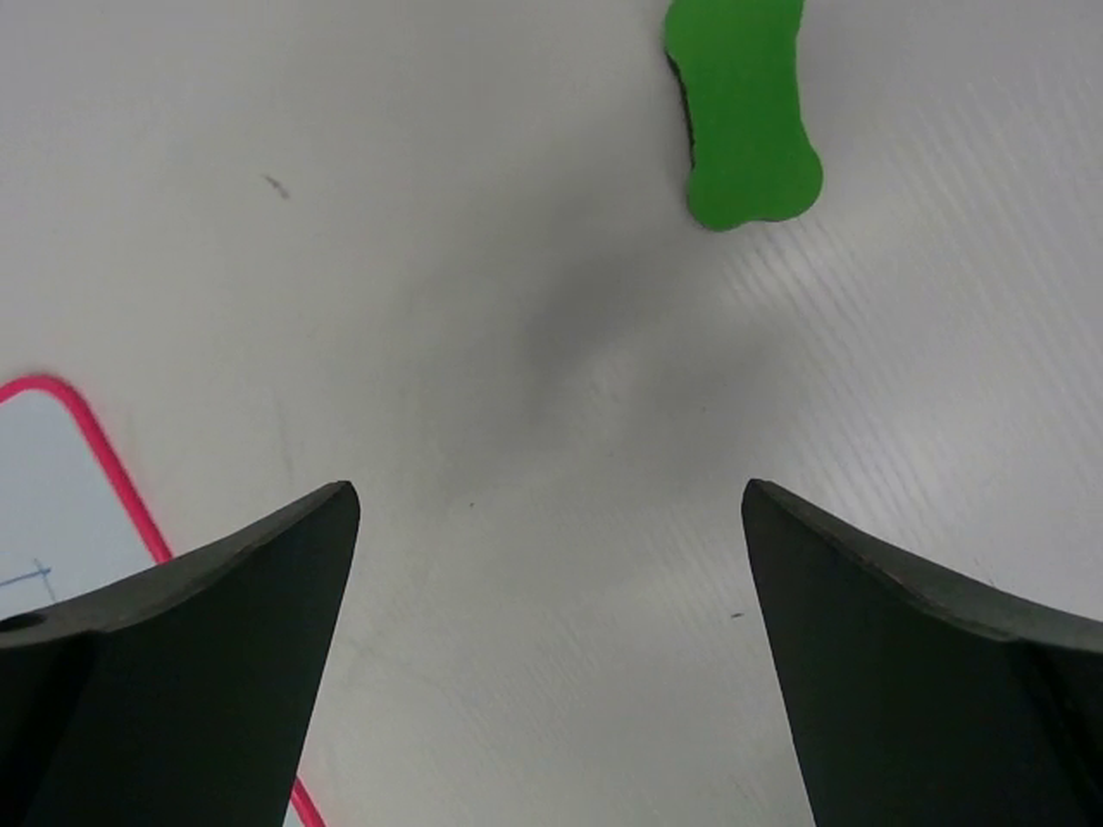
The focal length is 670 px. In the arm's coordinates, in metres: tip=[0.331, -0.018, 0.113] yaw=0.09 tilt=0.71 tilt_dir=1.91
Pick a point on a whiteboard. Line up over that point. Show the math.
Whiteboard: pixel (78, 533)
Spot straight below the gripper: (607, 417)
Error right in the picture ≈ -0.245 m
Error up in the picture ≈ -0.064 m
Picture right, in the arm's axes = (cos(yaw), sin(yaw)) = (cos(0.09), sin(0.09)) = (0.996, 0.090)
Picture up, in the arm's axes = (-sin(yaw), cos(yaw)) = (-0.090, 0.996)
Move = error right × picture right + error up × picture up = -0.245 × (0.996, 0.090) + (-0.064) × (-0.090, 0.996) = (-0.238, -0.086) m
Target = tip + move = (0.331, -0.018) + (-0.238, -0.086) = (0.093, -0.104) m
Length of the move = √((-0.238)² + (-0.086)²) = 0.253 m
Lined up to begin with (within 0.02 m)? 0.253 ≥ 0.02, so no
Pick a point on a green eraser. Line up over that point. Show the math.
Green eraser: pixel (729, 47)
Spot straight below the gripper: (607, 417)
Error right in the picture ≈ 0.038 m
Error up in the picture ≈ 0.119 m
Picture right, in the arm's axes = (cos(yaw), sin(yaw)) = (cos(0.09), sin(0.09)) = (0.996, 0.090)
Picture up, in the arm's axes = (-sin(yaw), cos(yaw)) = (-0.090, 0.996)
Move = error right × picture right + error up × picture up = 0.038 × (0.996, 0.090) + 0.119 × (-0.090, 0.996) = (0.027, 0.122) m
Target = tip + move = (0.331, -0.018) + (0.027, 0.122) = (0.358, 0.104) m
Length of the move = √(0.027² + 0.122²) = 0.125 m
Lined up to begin with (within 0.02 m)? 0.125 ≥ 0.02, so no
